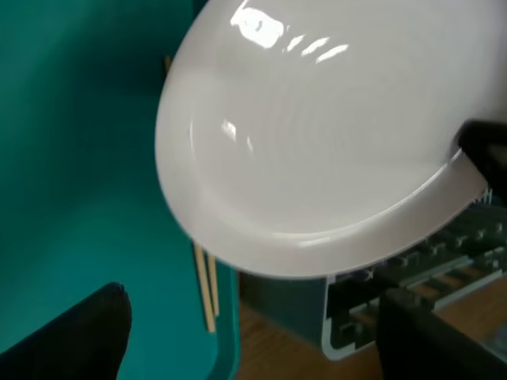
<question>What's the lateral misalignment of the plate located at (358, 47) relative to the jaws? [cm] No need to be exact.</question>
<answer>Right: 5 centimetres.</answer>
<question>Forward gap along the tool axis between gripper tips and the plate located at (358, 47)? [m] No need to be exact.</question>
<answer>0.10 metres.</answer>
